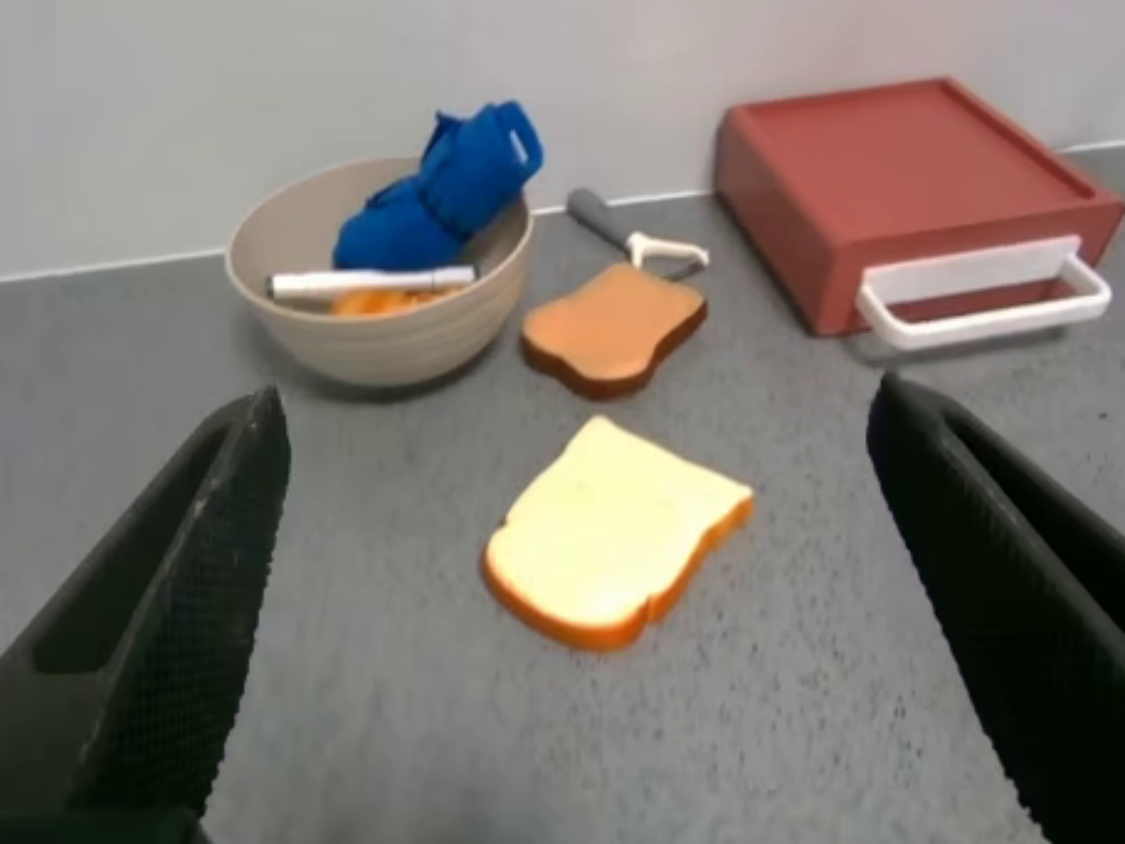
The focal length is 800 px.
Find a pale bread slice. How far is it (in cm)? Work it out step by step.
Location: (615, 534)
Opposite edges: (542, 472), (682, 593)
Apparent size = √((682 − 542)² + (593 − 472)²) = 185 px
Actual size ≈ 10.4 cm
Distance = focal length × actual size ÷ apparent size = 800 × 10.4 ÷ 185 = 45.0 cm
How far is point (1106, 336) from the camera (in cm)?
53.4
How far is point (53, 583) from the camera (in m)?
0.45
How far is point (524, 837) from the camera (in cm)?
34.2
